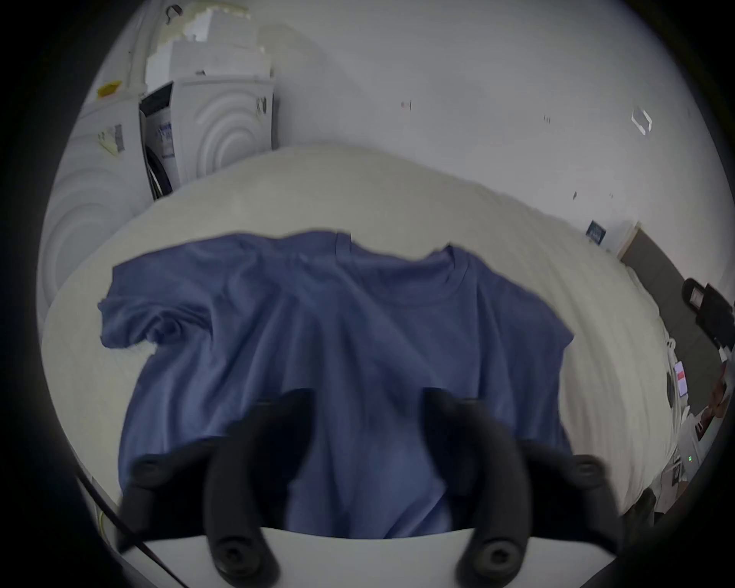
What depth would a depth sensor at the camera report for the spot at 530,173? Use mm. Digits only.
746
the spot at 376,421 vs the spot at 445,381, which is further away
spot at 445,381
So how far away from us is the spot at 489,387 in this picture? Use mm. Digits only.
161
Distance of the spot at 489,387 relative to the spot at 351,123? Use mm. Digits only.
1090
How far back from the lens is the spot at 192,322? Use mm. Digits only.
148
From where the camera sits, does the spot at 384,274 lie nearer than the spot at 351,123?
yes
